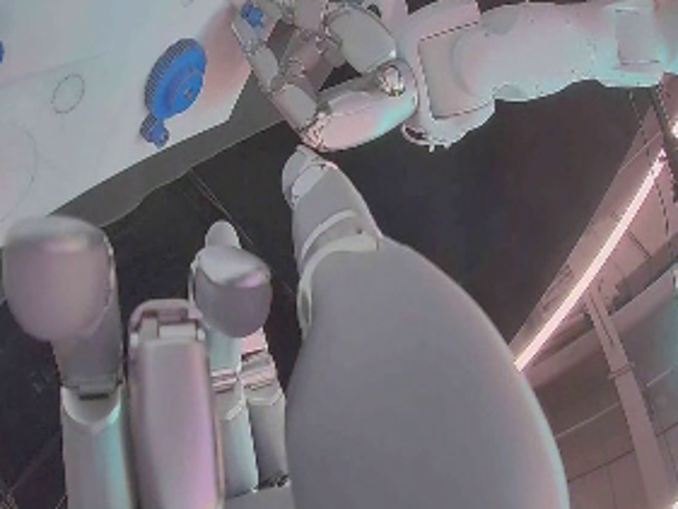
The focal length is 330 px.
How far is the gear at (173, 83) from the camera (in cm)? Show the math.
Real size ~ 7.9 cm
Opposite edges: (140, 133), (199, 44)
Size in the image = sqrt((199 - 140)**2 + (133 - 44)**2) = 107 px
Distance from the camera = focal length * real size / size in the image = 330 * 7.9 / 107 = 24.4 cm
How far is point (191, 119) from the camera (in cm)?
32.5
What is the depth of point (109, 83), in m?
0.181
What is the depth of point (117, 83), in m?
0.187
